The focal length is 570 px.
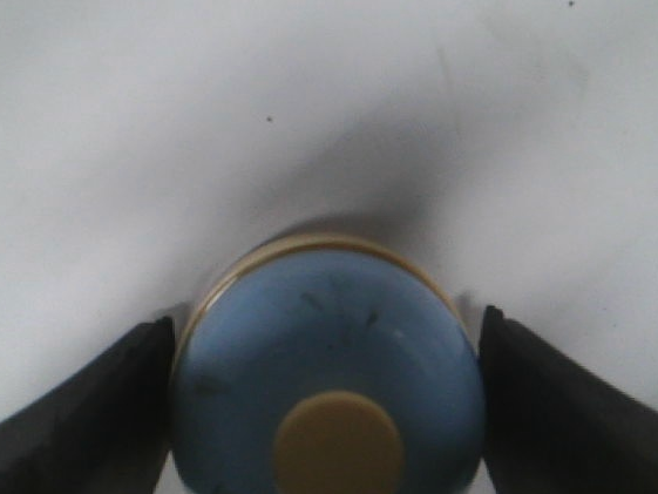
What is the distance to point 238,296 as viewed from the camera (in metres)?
0.098

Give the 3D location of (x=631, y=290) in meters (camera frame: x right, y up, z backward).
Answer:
(0.074, -0.011, -0.143)

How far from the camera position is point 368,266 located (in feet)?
0.326

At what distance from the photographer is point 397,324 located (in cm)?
9.5

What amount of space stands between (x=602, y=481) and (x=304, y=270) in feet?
0.171

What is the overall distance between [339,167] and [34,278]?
2.91 inches

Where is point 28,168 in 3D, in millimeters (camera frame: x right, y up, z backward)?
(-68, 18, -131)

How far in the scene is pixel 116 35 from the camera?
0.437ft

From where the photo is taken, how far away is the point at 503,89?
142mm

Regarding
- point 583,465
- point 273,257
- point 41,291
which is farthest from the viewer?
point 41,291

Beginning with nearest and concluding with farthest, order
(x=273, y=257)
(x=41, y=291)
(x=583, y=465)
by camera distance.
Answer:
(x=583, y=465)
(x=273, y=257)
(x=41, y=291)

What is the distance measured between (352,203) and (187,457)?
6.8 cm

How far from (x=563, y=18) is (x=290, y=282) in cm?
10.2

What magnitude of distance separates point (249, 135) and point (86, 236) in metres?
0.044

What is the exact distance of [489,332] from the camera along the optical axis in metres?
0.111

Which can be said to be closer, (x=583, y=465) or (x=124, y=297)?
(x=583, y=465)

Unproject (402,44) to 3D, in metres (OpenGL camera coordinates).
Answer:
(0.018, 0.050, -0.139)

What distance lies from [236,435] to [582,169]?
10.5 centimetres

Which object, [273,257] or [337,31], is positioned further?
[337,31]

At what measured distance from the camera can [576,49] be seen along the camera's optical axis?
14.4cm

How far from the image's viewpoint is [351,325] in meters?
0.093

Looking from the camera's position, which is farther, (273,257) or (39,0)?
(39,0)

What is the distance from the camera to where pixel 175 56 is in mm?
134
